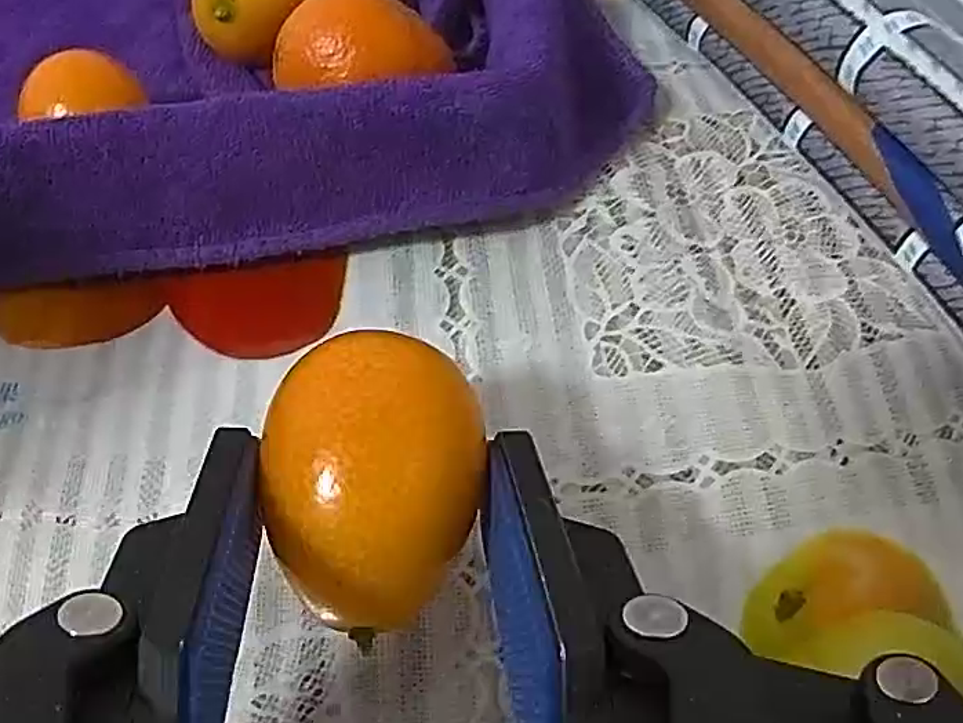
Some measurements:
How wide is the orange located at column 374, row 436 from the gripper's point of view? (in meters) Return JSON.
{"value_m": 0.030}

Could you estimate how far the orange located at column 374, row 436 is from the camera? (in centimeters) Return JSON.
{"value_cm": 10.7}

